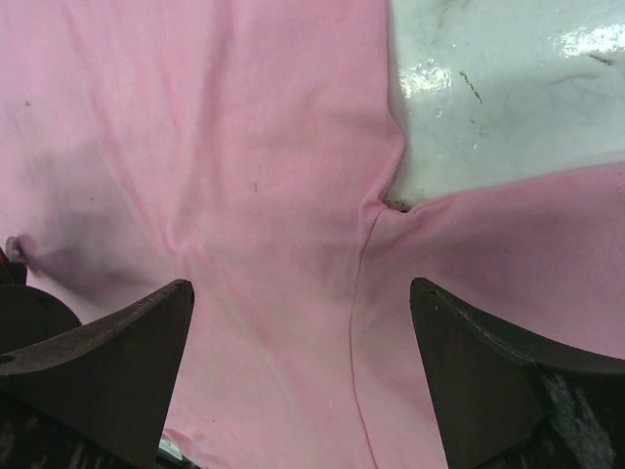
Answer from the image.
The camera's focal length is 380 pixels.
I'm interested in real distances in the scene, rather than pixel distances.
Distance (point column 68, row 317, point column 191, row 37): 157mm
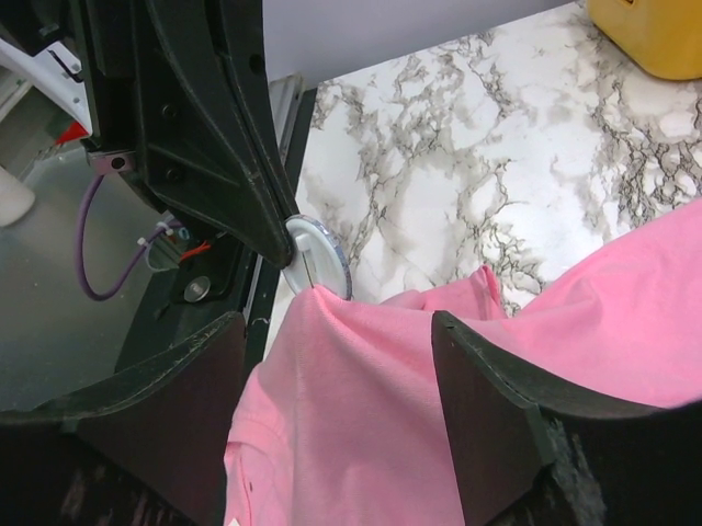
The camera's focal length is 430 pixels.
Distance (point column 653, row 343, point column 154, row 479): 280mm
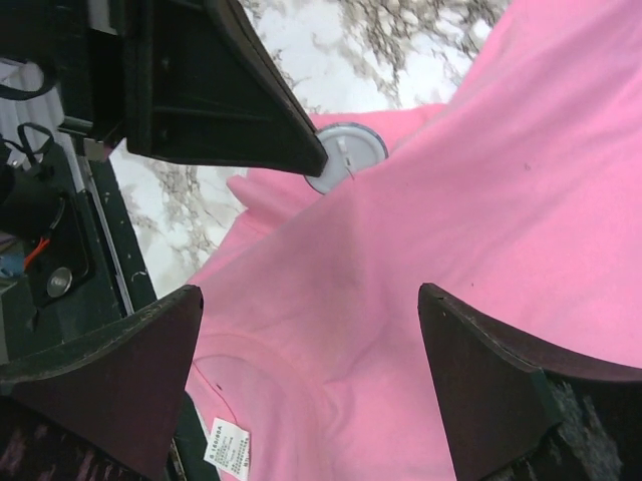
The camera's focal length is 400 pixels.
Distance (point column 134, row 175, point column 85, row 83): 301mm
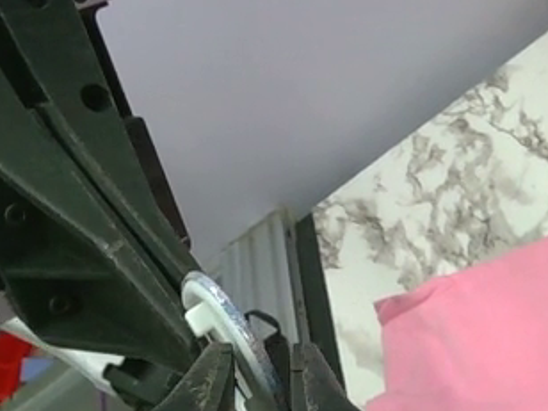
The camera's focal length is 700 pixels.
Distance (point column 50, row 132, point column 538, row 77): 535mm
